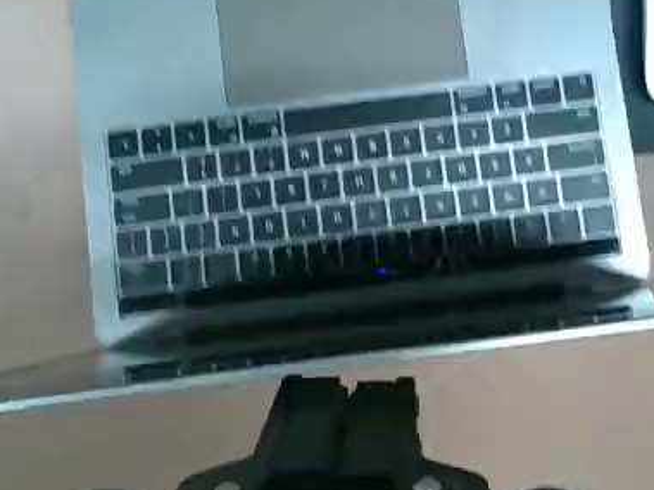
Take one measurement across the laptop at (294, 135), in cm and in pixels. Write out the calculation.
True size ≈ 30.1 cm
Edge pixels: (81, 165), (619, 90)
Size in the image = √((619 − 81)² + (165 − 90)²) = 543 px
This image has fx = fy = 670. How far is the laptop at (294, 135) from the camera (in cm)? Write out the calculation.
Depth = focal length × true size ÷ size in the image = 670 × 30.1 ÷ 543 = 37.1 cm
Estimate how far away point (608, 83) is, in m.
0.368
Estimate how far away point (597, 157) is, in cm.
36.5
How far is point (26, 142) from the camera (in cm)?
42.7
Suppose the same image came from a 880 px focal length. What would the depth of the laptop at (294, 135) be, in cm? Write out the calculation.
Depth = focal length × true size ÷ size in the image = 880 × 30.1 ÷ 543 = 48.8 cm
